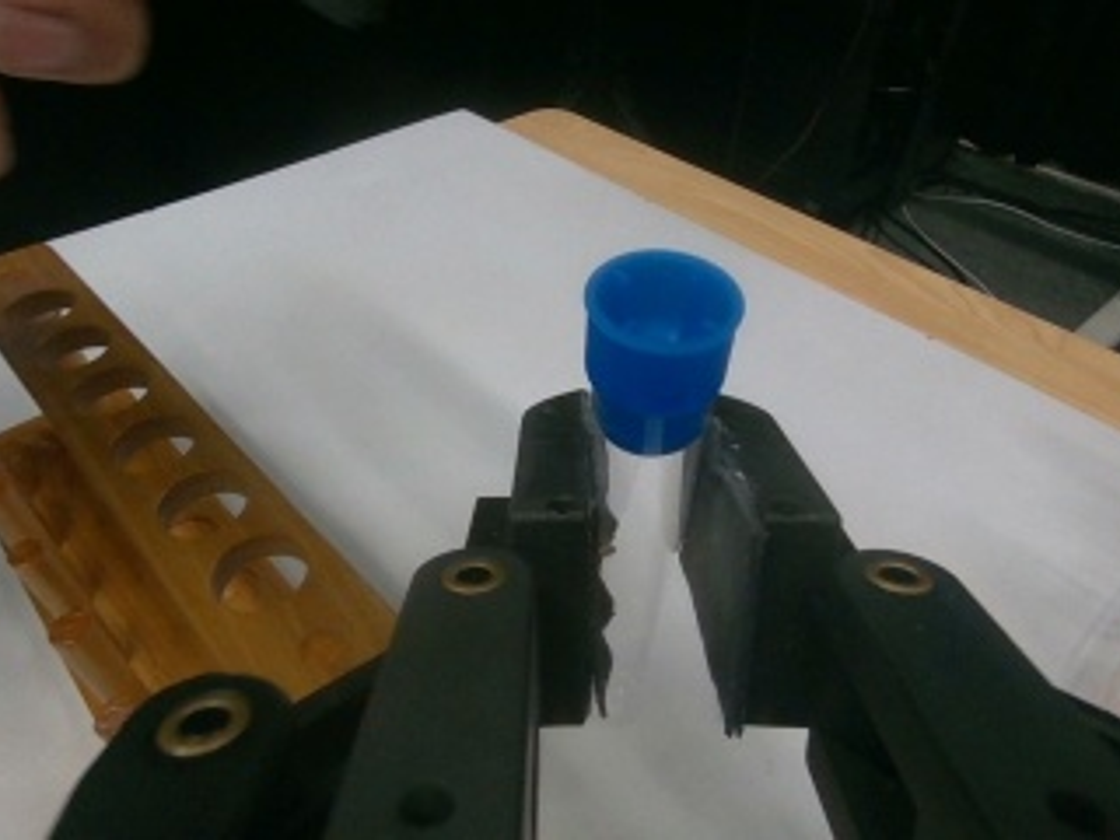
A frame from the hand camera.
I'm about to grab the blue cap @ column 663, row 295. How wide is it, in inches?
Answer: 0.5 in
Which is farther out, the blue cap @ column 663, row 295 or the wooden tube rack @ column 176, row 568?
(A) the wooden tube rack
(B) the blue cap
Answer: A
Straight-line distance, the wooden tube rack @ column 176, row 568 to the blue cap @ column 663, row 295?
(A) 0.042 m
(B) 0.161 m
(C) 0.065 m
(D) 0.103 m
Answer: B
